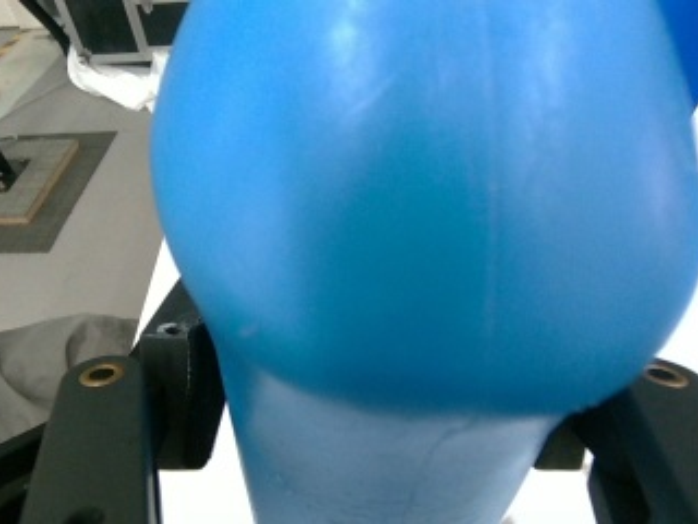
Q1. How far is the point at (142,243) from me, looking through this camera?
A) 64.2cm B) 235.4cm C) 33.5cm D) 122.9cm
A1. D)

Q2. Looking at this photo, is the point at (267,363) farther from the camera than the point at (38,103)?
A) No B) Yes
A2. A)

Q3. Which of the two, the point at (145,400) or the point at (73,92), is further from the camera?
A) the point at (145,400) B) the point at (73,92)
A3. B)

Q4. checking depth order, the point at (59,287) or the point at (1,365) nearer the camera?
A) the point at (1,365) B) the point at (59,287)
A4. A)

